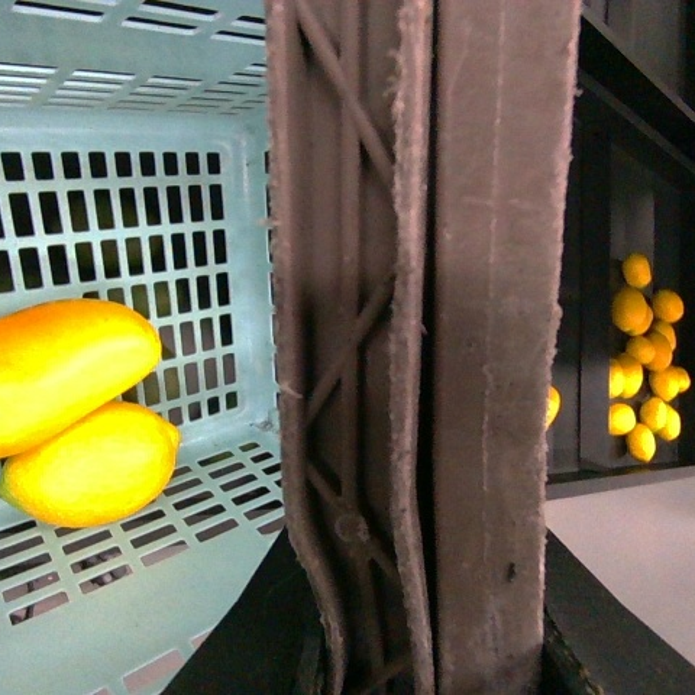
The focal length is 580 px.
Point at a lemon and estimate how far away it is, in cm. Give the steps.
Position in the image: (96, 465)
Endpoints: (67, 428), (119, 520)
Apparent size = sqrt((119 - 67)^2 + (520 - 428)^2) = 106 px
Physical size ≈ 5.2 cm
Depth = focal length * physical size / apparent size = 580 * 5.2 / 106 = 28.5 cm
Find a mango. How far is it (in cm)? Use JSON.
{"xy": [15, 381], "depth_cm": 24.1}
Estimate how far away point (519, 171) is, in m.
0.066
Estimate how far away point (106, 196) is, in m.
0.301
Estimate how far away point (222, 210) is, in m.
0.342
